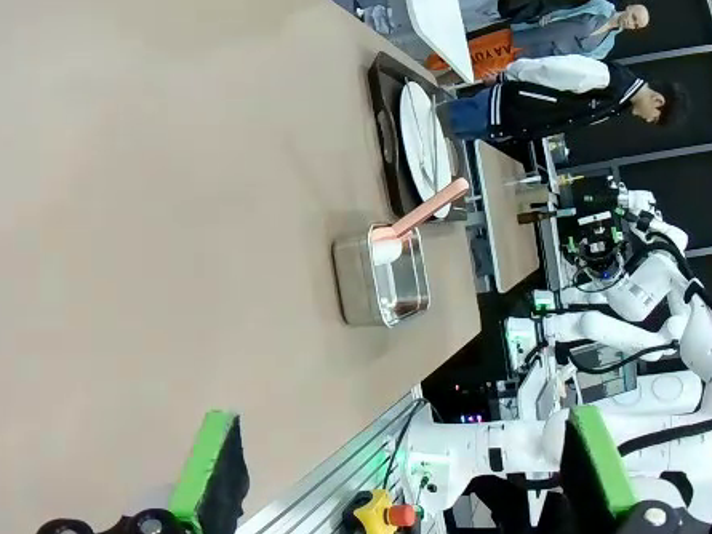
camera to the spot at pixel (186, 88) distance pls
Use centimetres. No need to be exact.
Maybe 49 cm.
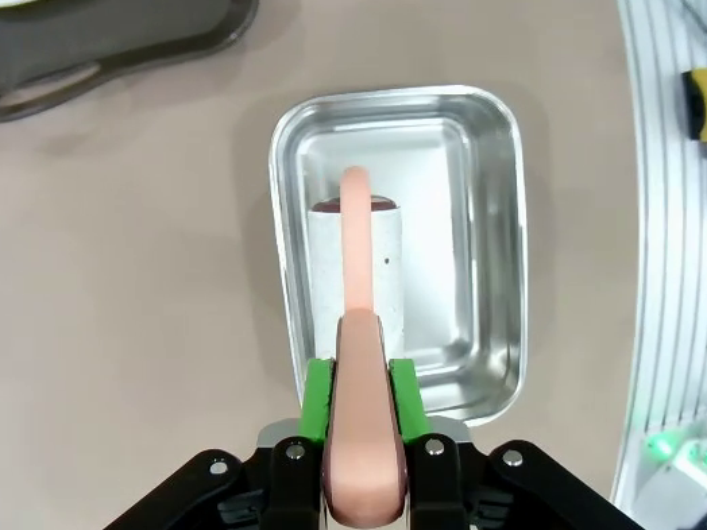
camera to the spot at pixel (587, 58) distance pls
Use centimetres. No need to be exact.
Maybe 28 cm.
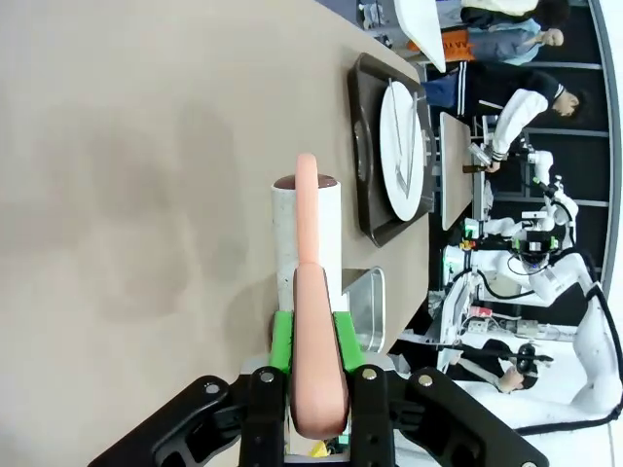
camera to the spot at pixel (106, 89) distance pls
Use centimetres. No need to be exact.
Maybe 19 cm.
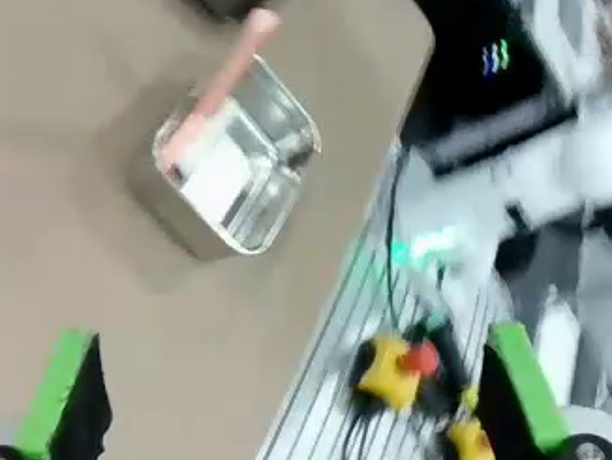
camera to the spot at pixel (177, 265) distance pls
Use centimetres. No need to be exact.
Maybe 55 cm.
